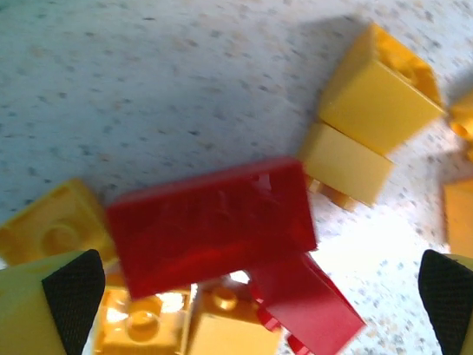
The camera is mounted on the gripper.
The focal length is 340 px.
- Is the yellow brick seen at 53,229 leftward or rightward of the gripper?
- Easy: left.
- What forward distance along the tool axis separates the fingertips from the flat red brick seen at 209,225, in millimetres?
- About 18mm.
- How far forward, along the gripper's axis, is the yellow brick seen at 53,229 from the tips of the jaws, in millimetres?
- About 19mm along the axis.
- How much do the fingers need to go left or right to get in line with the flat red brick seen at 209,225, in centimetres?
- My estimate is 1.7cm to the left.
